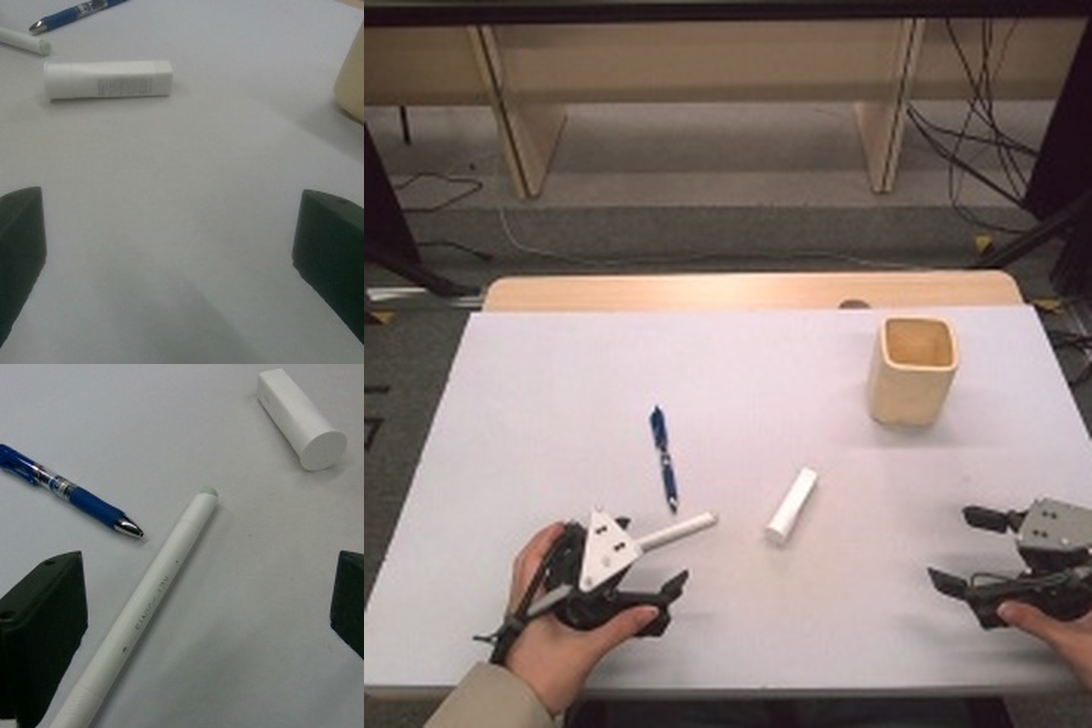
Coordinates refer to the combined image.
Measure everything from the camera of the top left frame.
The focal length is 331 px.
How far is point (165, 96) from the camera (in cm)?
24.7
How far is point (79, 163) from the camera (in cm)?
19.8
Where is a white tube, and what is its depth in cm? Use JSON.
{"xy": [109, 78], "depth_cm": 23.0}
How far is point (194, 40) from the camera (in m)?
0.310
